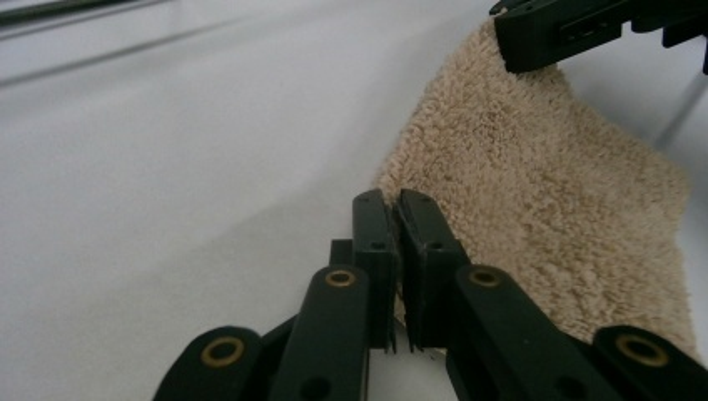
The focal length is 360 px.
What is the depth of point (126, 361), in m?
0.09
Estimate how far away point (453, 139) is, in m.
0.13
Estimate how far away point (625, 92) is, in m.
0.22
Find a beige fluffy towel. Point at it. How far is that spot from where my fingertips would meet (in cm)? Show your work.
Where the fingertips would meet: at (385, 224), depth ≈ 11.4 cm
Beige fluffy towel: at (558, 196), depth ≈ 13.6 cm
Ahead = object depth - fingertip depth = 13.6 - 11.4 = 2.2 cm
Right of the fingertips ≈ 6.7 cm
Down from the fingertips ≈ -0.9 cm
Straight-line distance = √(ahead² + right² + down²) = √(2.2² + 6.7² + (-0.9)²) = 7.1 cm
